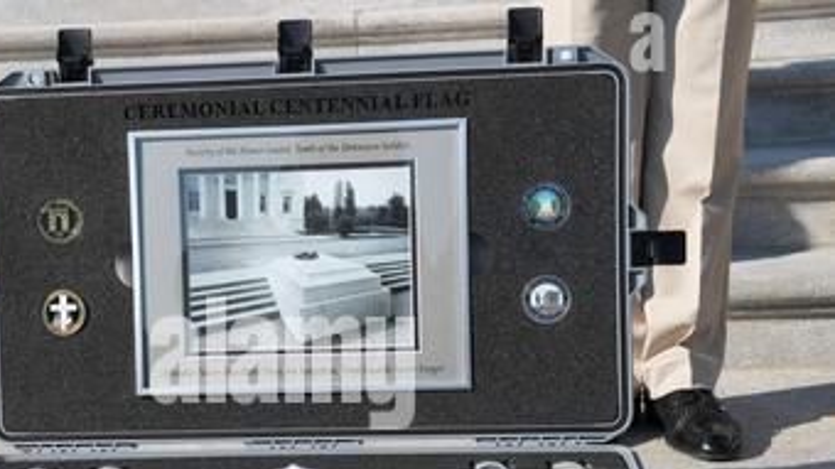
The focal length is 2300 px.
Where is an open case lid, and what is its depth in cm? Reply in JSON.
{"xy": [433, 263], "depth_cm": 247.1}
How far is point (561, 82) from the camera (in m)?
2.433
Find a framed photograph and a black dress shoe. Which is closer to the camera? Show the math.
Framed photograph: at (300, 259), depth ≈ 249.6 cm
Black dress shoe: at (698, 426), depth ≈ 291.8 cm
Compare the depths: 249.6 < 291.8
Closer: framed photograph
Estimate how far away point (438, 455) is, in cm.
247.2
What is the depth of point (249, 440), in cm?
247.7
